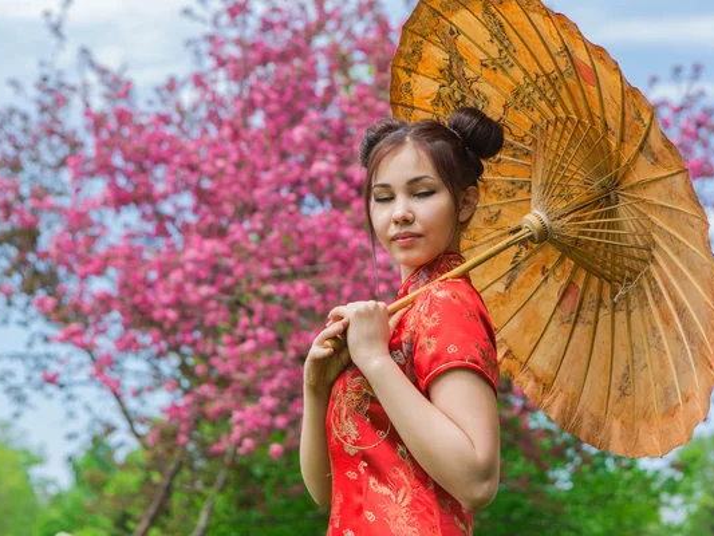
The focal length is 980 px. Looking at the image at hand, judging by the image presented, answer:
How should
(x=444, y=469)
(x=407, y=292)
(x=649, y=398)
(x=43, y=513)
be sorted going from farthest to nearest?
(x=43, y=513) > (x=649, y=398) > (x=407, y=292) > (x=444, y=469)

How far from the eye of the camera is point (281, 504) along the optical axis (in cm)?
770

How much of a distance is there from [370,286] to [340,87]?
82.4 inches

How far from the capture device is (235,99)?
796 cm

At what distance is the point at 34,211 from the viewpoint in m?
8.23

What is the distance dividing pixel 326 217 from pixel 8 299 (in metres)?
3.14

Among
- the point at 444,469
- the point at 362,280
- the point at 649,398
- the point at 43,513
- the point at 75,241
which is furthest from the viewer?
the point at 43,513

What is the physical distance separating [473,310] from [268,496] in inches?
239

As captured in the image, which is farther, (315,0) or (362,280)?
(315,0)

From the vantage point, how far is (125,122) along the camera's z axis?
8.12 meters

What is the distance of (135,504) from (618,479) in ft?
12.9

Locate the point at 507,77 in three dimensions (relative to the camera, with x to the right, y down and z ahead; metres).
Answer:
(0.39, -0.49, 2.53)

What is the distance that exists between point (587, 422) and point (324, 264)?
4207 millimetres

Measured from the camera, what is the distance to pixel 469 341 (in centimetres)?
189

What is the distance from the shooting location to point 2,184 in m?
8.25

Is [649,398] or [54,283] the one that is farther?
[54,283]

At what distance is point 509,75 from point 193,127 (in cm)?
609

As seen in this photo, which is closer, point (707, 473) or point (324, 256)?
point (324, 256)

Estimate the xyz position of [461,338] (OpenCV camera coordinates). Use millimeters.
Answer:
(201, 135, 1886)

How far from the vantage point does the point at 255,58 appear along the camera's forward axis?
8044mm

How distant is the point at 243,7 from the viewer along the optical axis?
8225 millimetres

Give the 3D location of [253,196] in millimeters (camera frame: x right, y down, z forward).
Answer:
(-764, -531, 7267)

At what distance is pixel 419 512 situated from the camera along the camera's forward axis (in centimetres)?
186
